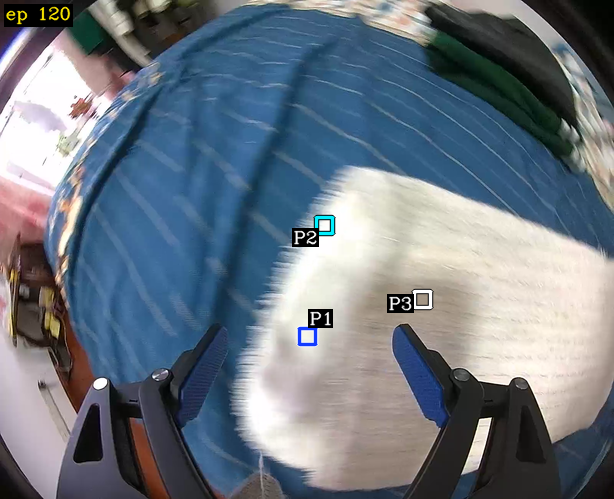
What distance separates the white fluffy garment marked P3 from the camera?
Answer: Roughly 5.4 inches.
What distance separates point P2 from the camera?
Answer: 6.1 inches, roughly.
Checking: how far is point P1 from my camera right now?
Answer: Roughly 5.4 inches.
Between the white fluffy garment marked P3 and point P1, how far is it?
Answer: approx 3.0 inches
